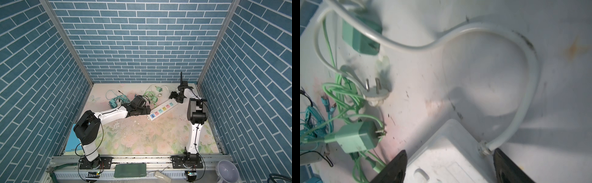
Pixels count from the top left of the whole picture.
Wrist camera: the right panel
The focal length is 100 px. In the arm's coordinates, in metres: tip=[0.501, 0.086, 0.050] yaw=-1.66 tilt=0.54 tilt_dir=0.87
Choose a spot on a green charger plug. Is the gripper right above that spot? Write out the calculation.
Green charger plug: at (358, 138)
Going straight down, the gripper lands at: (447, 154)
Gap right in the image ≈ -0.156 m
Gap up in the image ≈ -0.022 m (as if seen from straight overhead; perspective puts the point's pixel above the landing spot)
Image right, in the arm's axes = (cos(yaw), sin(yaw)) = (cos(-1.66), sin(-1.66)) = (-0.089, -0.996)
Image up, in the arm's axes = (-sin(yaw), cos(yaw)) = (0.996, -0.089)
Move = gap right × image right + gap up × image up = -0.156 × (-0.089, -0.996) + (-0.022) × (0.996, -0.089) = (-0.008, 0.157) m
Target = tip + move = (0.501, 0.086) + (-0.008, 0.157) = (0.493, 0.243) m
Length of the move = √((-0.008)² + 0.157²) = 0.157 m
Lined up (within 0.02 m)? 0.157 ≥ 0.02, so no
